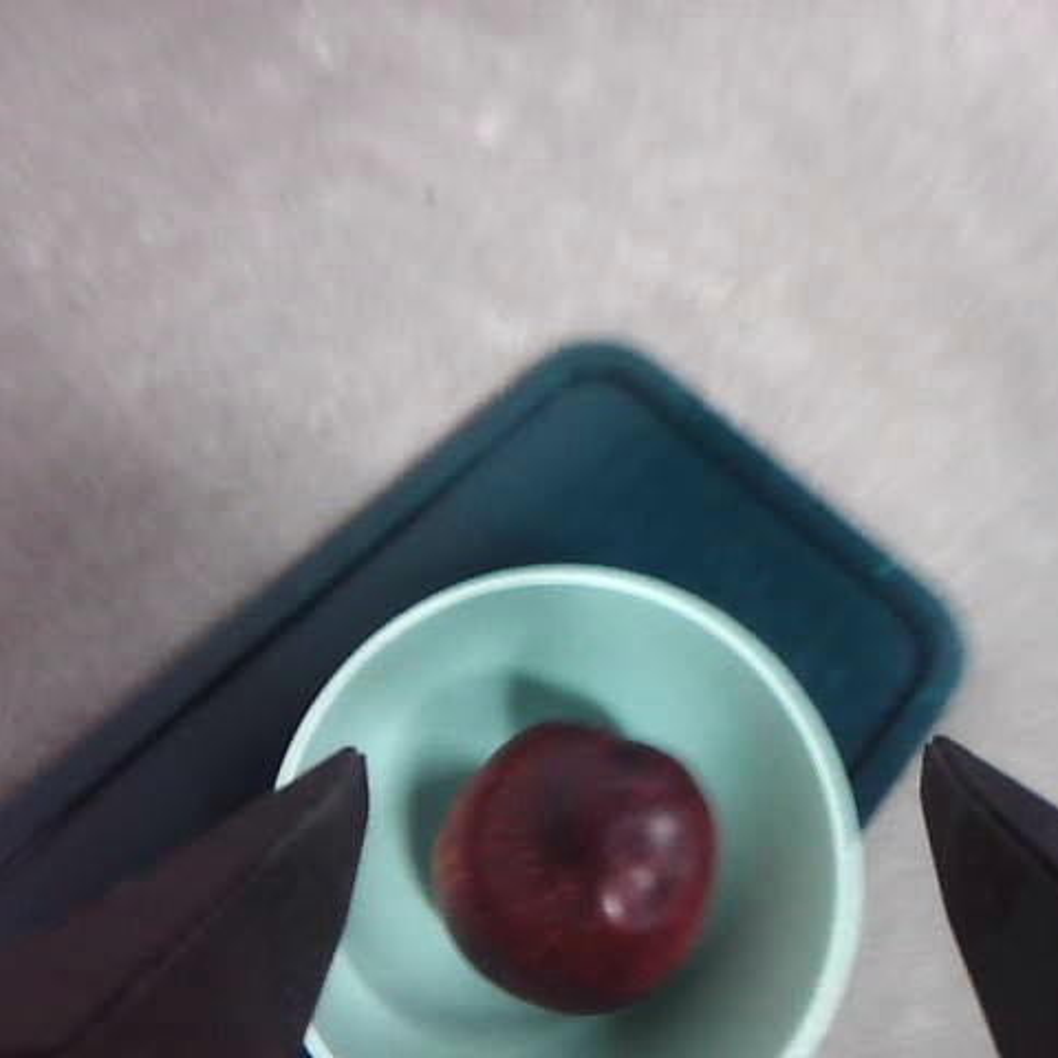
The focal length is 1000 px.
The span of the plum from edge to edge is 60 mm.
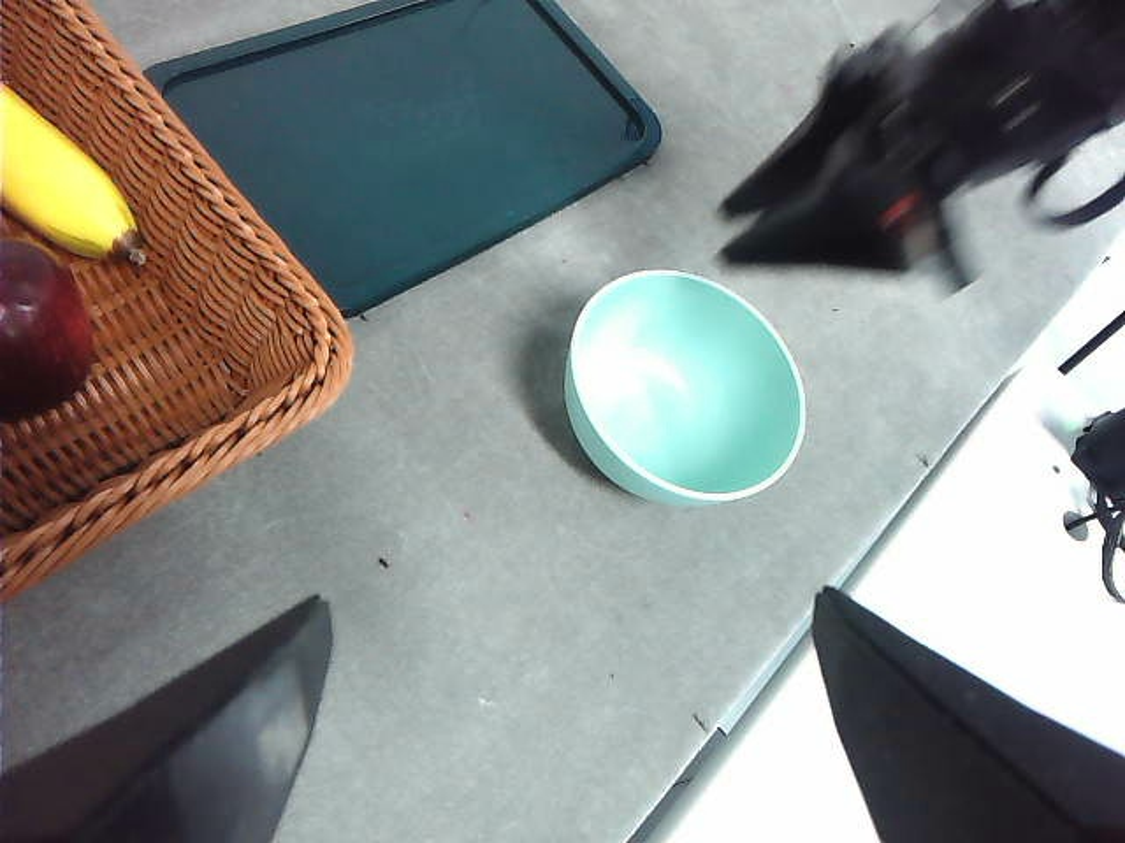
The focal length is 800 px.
The span of the teal bowl from edge to edge is 123 mm.
